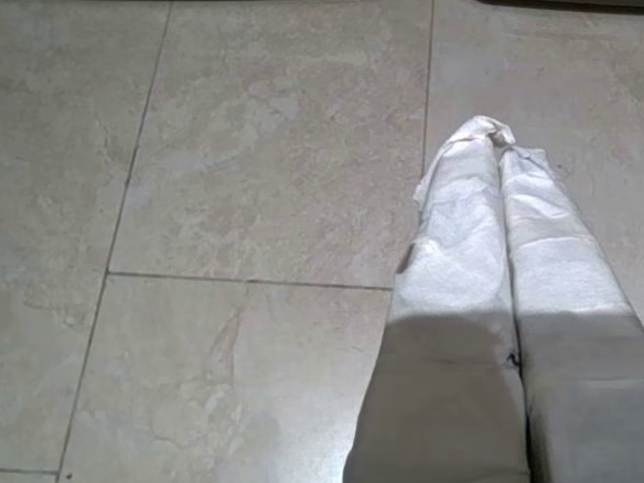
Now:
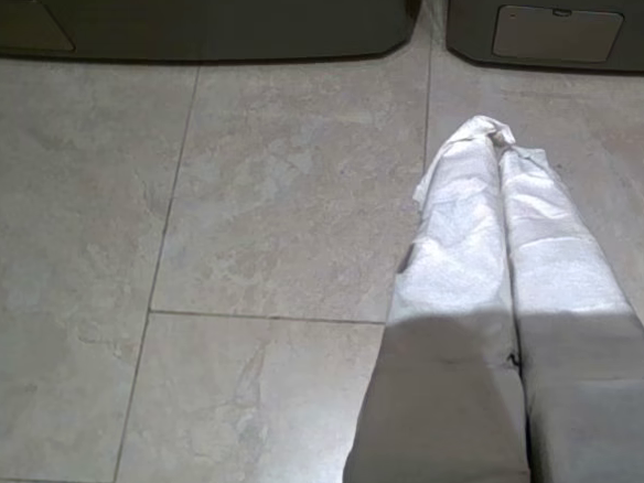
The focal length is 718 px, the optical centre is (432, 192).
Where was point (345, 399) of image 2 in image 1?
[333, 376]
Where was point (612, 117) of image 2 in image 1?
[640, 60]
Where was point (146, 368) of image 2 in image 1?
[101, 338]
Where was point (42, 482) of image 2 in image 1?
out of view
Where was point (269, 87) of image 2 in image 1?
[251, 25]
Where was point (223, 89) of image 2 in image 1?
[198, 27]
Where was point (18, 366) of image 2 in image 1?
out of view
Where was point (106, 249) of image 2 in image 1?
[59, 203]
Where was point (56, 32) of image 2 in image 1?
out of view
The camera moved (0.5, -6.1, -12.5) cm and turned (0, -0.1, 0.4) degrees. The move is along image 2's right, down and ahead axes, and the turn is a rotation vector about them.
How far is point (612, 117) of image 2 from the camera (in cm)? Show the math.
In image 1: (640, 60)
Lens distortion: small
With the camera's turn undone = (640, 60) rotated by (0, 0.1, -0.4) degrees = (640, 58)
Shift in y = 58 - 117 = -59 px
Pixels from centre = 58 - 192 = -134 px
Depth = (focal length × move down - pixels from centre × move ahead) / shift = (718 × (-6.1) - (-134) × (-12.5)) / (-59) = (-4379.8 - 1675) / (-59) = -6054.8 / (-59) = 102.6 cm
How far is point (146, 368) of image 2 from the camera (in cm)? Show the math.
In image 1: (101, 338)
Lens distortion: small
With the camera's turn undone = (101, 338) rotated by (0, 0.1, -0.4) degrees = (104, 340)
Shift in x = 104 - 146 = -42 px
Pixels from centre = 104 - 432 = -328 px
Depth = (focal length × move right - pixels from centre × move ahead) / shift = (718 × 0.5 - (-328) × (-12.5)) / (-42) = (359 - 4100) / (-42) = -3741 / (-42) = 89.1 cm
